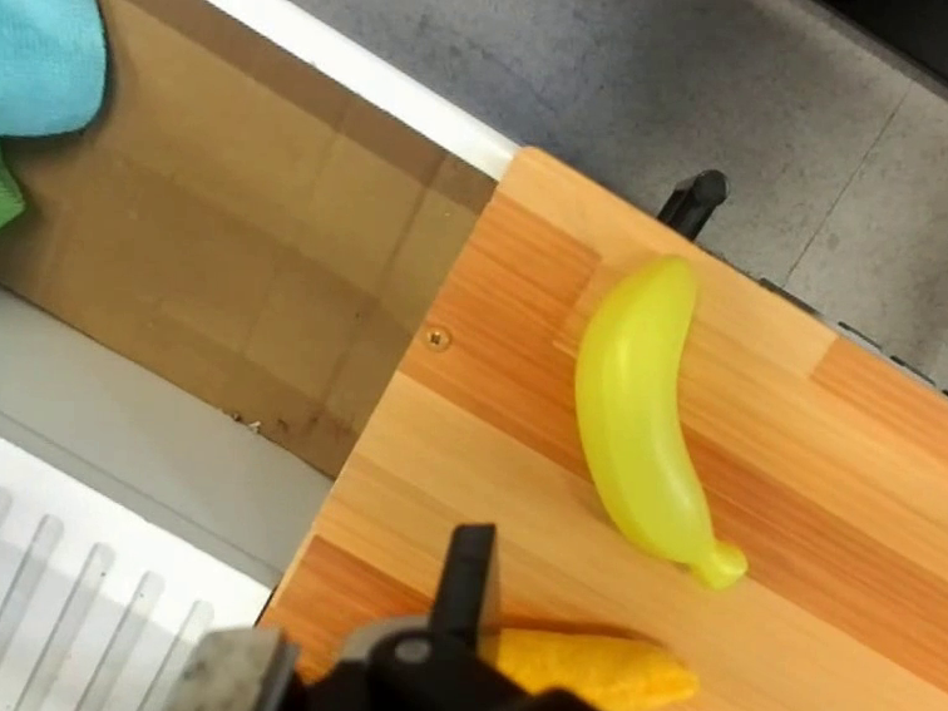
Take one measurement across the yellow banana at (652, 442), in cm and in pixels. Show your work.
Real size ~ 8.2 cm
Opposite edges: (624, 280), (674, 561)
Size in the image = sqrt((674 - 624)**2 + (561 - 280)**2) = 285 px
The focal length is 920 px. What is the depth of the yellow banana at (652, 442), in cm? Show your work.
Depth = focal length * real size / size in the image = 920 * 8.2 / 285 = 26.5 cm
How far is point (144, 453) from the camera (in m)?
0.328
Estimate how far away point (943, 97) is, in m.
0.798
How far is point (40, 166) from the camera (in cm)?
35.7
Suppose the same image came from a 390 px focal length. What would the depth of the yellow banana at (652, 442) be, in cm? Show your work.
Depth = focal length * real size / size in the image = 390 * 8.2 / 285 = 11.2 cm
